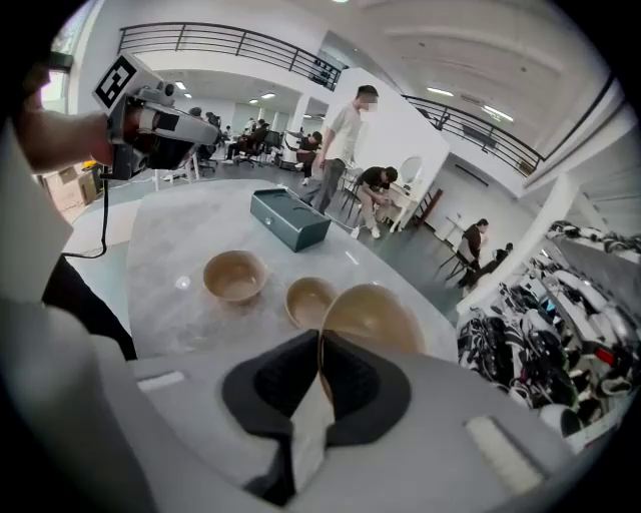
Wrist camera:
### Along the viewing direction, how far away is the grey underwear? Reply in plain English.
This photo doesn't show any grey underwear.

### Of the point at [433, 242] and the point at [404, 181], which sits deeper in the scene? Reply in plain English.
The point at [433, 242] is the more distant one.

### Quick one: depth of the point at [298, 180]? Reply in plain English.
The point at [298, 180] sits about 368 cm away.

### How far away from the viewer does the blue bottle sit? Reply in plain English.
This image doesn't seem to have a blue bottle in it.

